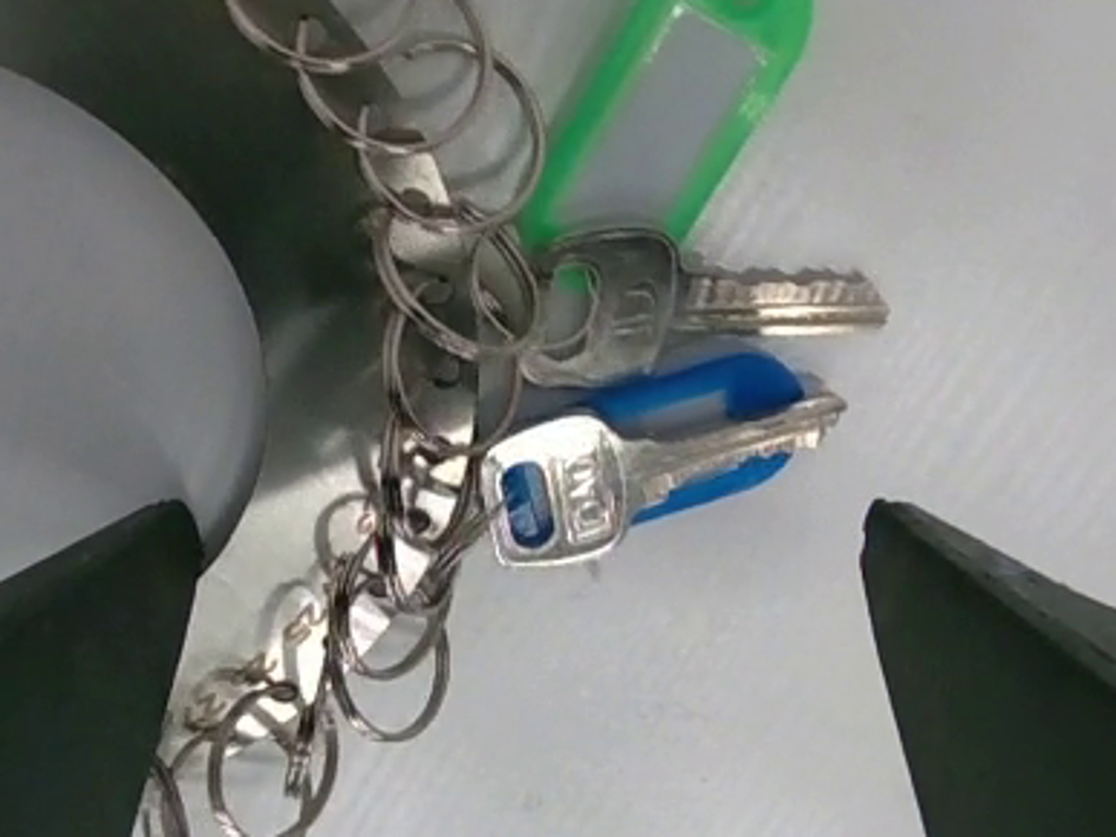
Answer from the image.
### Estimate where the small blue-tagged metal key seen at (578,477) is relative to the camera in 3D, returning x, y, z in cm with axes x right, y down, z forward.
(0.5, 1.1, 15.0)

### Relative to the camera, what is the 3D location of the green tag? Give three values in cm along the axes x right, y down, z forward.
(1.6, -3.5, 13.8)

